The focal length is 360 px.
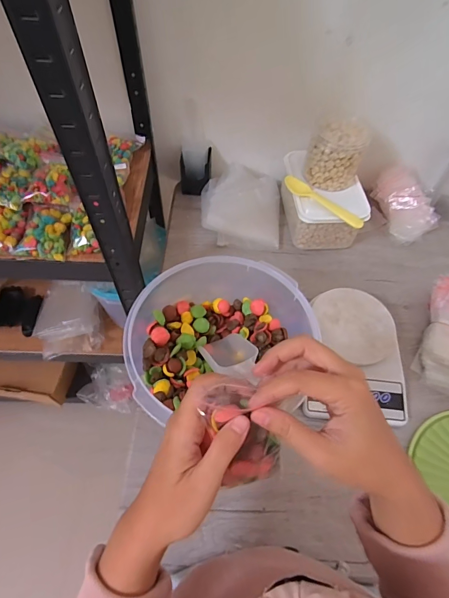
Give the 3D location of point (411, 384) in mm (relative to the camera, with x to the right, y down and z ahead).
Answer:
(288, 131, 557)

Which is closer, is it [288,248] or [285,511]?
[285,511]

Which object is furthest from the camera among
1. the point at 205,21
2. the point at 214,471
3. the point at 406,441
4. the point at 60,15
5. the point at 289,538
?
the point at 205,21

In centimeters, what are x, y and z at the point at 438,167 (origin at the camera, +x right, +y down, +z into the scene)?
(44.9, -27.7, 75.9)

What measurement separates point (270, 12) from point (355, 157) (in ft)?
0.88

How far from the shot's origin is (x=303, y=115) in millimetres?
686

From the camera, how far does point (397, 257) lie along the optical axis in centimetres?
70.8

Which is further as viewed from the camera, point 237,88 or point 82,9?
point 237,88

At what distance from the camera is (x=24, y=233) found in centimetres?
55.3

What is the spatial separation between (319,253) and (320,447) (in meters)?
0.52

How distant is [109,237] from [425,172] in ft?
2.25

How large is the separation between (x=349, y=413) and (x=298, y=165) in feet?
1.85

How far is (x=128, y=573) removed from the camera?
0.23m

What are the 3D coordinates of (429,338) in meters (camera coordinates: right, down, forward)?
(0.337, 0.065, 0.594)

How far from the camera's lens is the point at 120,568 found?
237mm

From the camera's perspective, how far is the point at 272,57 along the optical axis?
24.65 inches

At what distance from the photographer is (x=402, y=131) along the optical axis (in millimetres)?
756

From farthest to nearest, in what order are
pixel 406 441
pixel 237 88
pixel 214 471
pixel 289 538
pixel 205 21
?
pixel 237 88 → pixel 205 21 → pixel 406 441 → pixel 289 538 → pixel 214 471

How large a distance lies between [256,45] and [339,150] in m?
0.23

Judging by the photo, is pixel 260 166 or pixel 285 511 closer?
pixel 285 511

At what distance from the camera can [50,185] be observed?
0.56 metres

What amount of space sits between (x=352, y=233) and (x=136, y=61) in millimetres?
478

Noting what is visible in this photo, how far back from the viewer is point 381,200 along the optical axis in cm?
75.4
